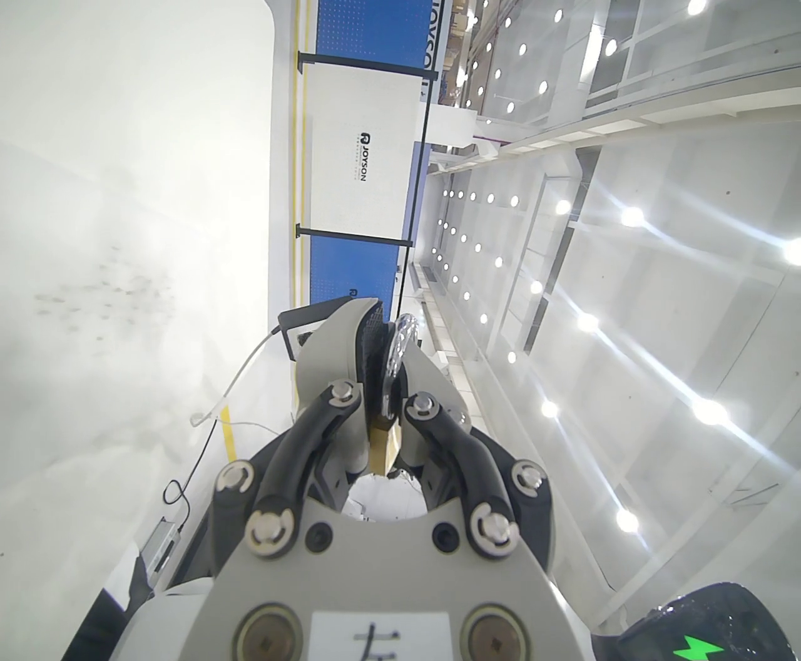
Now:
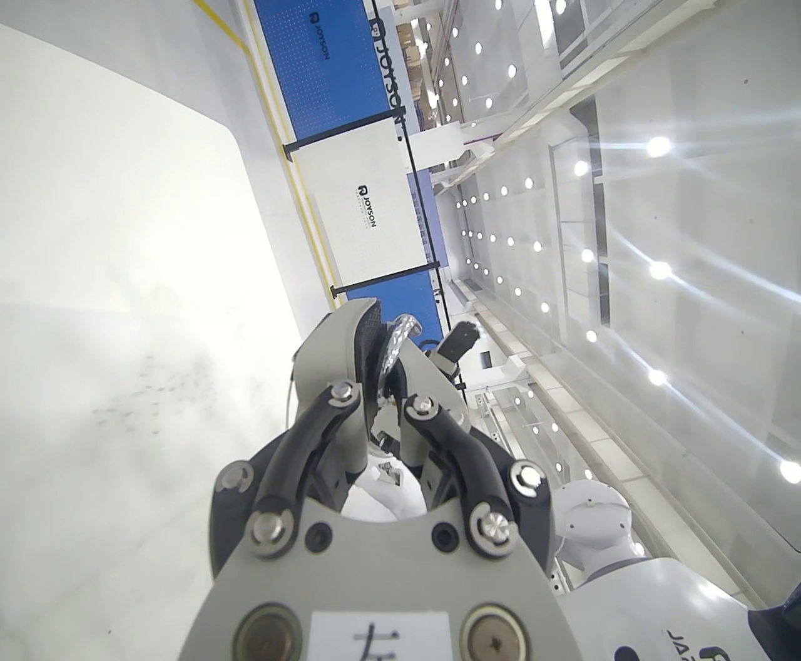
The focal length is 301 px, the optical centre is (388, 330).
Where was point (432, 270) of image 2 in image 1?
[402, 247]
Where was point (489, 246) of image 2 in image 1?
[457, 244]
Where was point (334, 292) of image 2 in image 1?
[298, 230]
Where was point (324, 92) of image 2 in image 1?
[362, 17]
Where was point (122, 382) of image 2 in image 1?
[79, 270]
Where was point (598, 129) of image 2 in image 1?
[591, 179]
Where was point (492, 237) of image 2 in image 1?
[463, 237]
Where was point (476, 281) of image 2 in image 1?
[434, 272]
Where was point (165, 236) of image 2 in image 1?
[170, 111]
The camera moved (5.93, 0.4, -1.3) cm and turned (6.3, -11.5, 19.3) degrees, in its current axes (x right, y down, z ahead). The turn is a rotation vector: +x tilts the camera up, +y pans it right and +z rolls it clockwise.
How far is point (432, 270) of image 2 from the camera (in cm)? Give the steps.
Same point in image 1: (402, 247)
Lens distortion: small
With the camera's turn undone = (402, 247) rotated by (-6.3, 11.5, -19.3) degrees = (439, 270)
Disparity in x = 439 - 432 = 7 px, too small to triangulate
Depth ≈ 315.1 cm
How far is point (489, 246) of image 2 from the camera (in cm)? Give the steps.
Same point in image 1: (457, 244)
Lens distortion: small
With the camera's turn undone = (457, 244) rotated by (-6.3, 11.5, -19.3) degrees = (492, 246)
Disparity in x = 492 - 489 = 3 px, too small to triangulate
Depth ≈ 1002.5 cm
